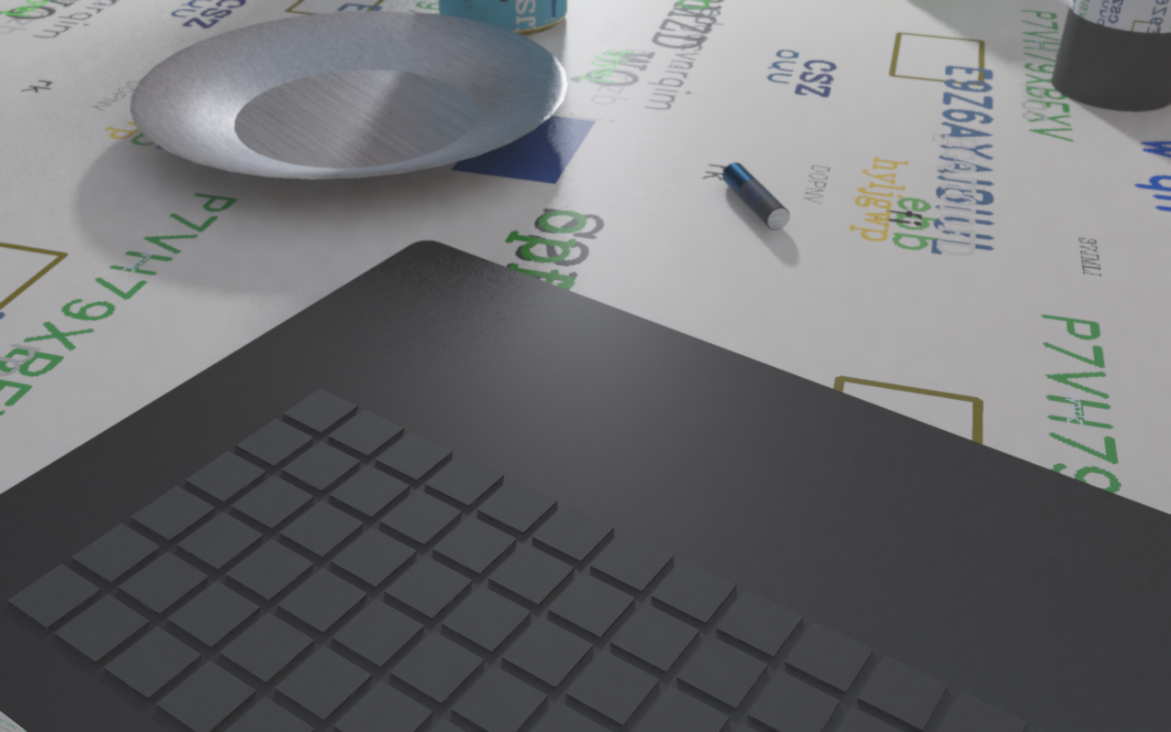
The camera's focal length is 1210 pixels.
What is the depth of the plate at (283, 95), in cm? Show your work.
True size ~ 19.7 cm
Opposite edges: (132, 95), (564, 95)
Apparent size = 564 - 132 = 432 px
Depth = focal length * true size / apparent size = 1210 * 19.7 / 432 = 55.2 cm
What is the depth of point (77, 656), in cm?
29.3
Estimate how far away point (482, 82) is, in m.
0.600
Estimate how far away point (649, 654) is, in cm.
29.4
